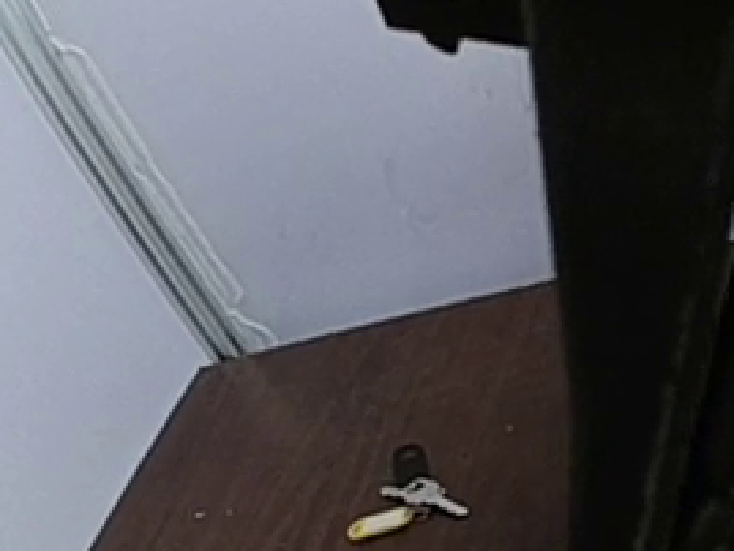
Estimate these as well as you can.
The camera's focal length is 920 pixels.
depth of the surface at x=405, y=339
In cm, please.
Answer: 78.5
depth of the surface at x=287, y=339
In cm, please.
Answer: 97.9
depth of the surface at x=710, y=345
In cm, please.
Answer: 7.1
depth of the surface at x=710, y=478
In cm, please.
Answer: 7.1
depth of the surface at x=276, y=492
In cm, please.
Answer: 69.4
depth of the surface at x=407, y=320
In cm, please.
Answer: 81.3
